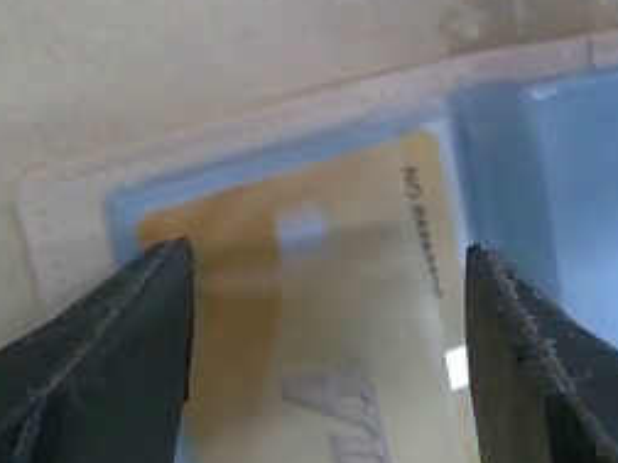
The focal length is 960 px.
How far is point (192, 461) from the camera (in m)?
0.160
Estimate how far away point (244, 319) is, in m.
0.160
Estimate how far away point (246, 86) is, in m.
0.156
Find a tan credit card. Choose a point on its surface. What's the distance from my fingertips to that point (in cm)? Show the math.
Where the fingertips would meet: at (323, 269), depth: about 14.8 cm
Tan credit card: at (324, 427), depth: about 16.9 cm
Forward = object depth - fingertip depth = 16.9 - 14.8 = 2.1 cm
Right of the fingertips: about -0.1 cm
Down from the fingertips: about 3.2 cm
Straight-line distance = sqrt(forward^2 + right^2 + down^2) = sqrt(2.1^2 + (-0.1)^2 + 3.2^2) = 3.8 cm
